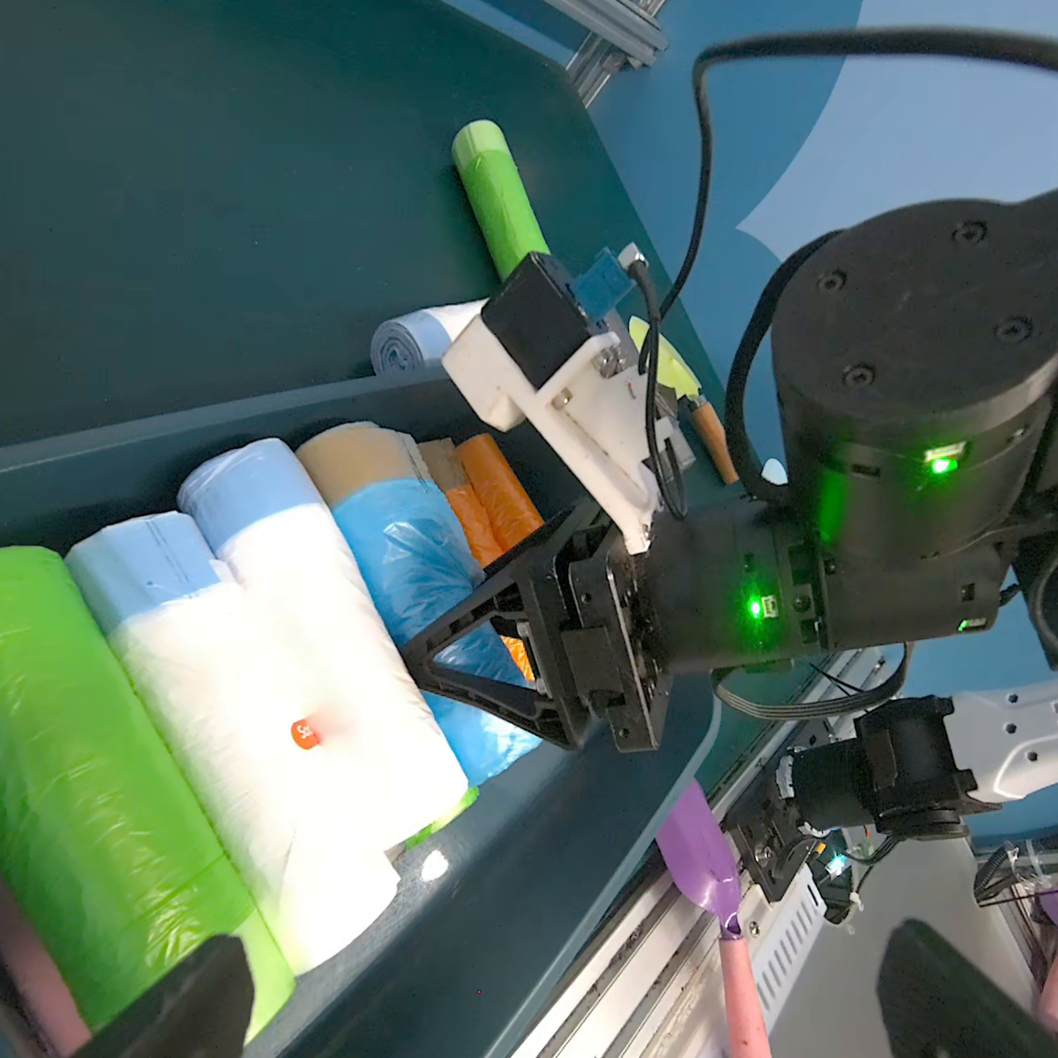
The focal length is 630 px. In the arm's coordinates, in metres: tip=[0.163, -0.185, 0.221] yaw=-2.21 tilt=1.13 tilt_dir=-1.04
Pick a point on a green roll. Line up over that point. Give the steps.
Green roll: pixel (46, 757)
Where the gripper would land: (202, 955)
Error right in the image ≈ -0.068 m
Error up in the image ≈ 0.041 m
Image right, in the arm's axes = (cos(yaw), sin(yaw)) = (cos(-2.21), sin(-2.21)) = (-0.597, -0.803)
Image up, in the arm's axes = (-sin(yaw), cos(yaw)) = (0.803, -0.597)
Move = error right × image right + error up × image up = -0.068 × (-0.597, -0.803) + 0.041 × (0.803, -0.597) = (0.074, 0.030) m
Target = tip + move = (0.163, -0.185) + (0.074, 0.030) = (0.237, -0.155) m
Distance to move = √(0.074² + 0.030²) = 0.080 m
Lined up to begin with (within 0.02 m)? 0.080 ≥ 0.02, so no
